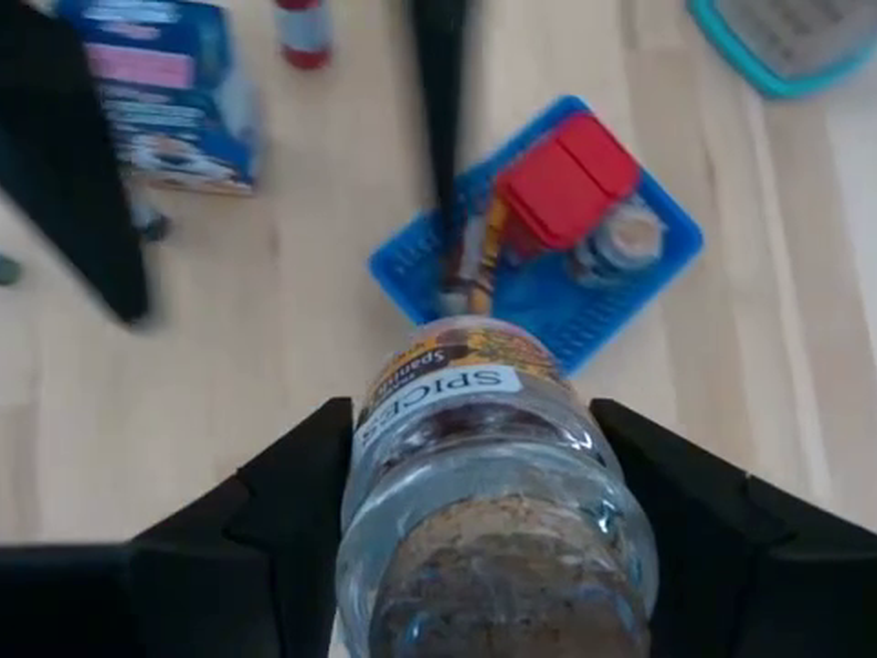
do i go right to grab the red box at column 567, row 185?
yes
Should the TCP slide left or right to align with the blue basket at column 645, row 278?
right
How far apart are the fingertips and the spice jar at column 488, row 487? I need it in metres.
about 0.040 metres
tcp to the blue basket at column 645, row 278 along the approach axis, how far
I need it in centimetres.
about 21.8 centimetres
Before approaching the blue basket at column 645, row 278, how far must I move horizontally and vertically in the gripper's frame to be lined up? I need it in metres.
right: 0.113 metres; down: 0.034 metres
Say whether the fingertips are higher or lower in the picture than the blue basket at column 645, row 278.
lower
